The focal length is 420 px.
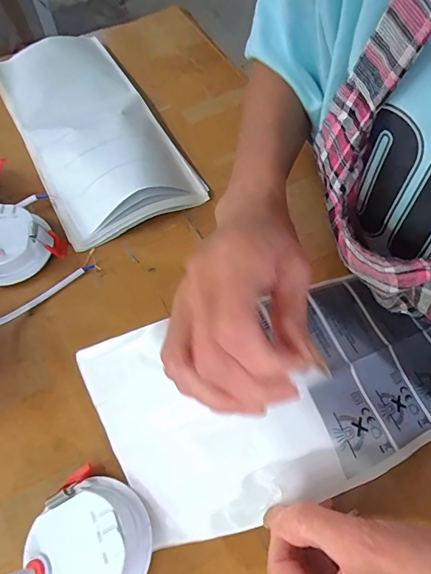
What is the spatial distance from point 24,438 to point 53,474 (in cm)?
3.3

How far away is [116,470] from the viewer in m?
0.28

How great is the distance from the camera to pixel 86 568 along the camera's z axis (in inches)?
8.77

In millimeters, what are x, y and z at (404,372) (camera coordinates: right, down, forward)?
(133, 60, 290)

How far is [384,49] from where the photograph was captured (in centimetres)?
19.9

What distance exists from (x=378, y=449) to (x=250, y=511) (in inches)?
3.37

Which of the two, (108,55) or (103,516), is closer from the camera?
(103,516)

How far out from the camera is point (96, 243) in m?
0.37

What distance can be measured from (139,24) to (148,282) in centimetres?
39.0

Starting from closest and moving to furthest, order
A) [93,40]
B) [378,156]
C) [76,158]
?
1. [378,156]
2. [76,158]
3. [93,40]

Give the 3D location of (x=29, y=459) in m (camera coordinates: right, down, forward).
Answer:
(-0.125, 0.116, 0.282)

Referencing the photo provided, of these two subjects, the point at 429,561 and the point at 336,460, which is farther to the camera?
the point at 336,460

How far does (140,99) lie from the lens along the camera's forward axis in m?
0.47

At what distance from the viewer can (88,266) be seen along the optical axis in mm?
358

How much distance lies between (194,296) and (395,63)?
0.475 ft

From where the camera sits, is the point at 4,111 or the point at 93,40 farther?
the point at 93,40

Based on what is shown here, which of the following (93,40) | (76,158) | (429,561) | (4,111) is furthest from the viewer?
(93,40)

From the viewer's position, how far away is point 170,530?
0.25 meters

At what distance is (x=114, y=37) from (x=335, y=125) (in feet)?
1.34

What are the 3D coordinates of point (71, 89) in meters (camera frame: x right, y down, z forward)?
(-0.153, -0.211, 0.451)

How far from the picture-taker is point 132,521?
233 mm

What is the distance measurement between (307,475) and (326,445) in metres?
0.02

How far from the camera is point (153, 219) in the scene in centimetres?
38.1
